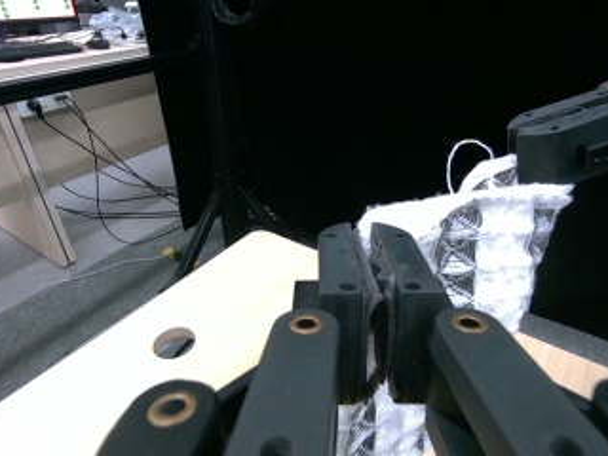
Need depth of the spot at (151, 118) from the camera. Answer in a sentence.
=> Looking through the camera, the spot at (151, 118) is about 66 in away.
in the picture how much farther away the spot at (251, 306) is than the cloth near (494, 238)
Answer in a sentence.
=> Taking the cloth near (494, 238) as the reference, the spot at (251, 306) is farther away by 17 in.
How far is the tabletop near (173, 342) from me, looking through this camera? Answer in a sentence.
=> The tabletop near (173, 342) is at a depth of 20 in.
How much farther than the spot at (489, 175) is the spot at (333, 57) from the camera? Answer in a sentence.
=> Measured from the camera, the spot at (333, 57) sits behind the spot at (489, 175) by 38 in.
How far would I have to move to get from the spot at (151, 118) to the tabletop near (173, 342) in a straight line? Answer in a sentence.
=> A straight line from the spot at (151, 118) to the tabletop near (173, 342) would be 54 in long.
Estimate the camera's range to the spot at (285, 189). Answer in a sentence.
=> The picture puts the spot at (285, 189) at a depth of 58 in.
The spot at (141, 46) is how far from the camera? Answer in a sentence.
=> The range from the camera to the spot at (141, 46) is 61 in.
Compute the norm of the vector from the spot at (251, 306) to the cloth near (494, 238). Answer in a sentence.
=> The actual distance between the spot at (251, 306) and the cloth near (494, 238) is close to 18 in.
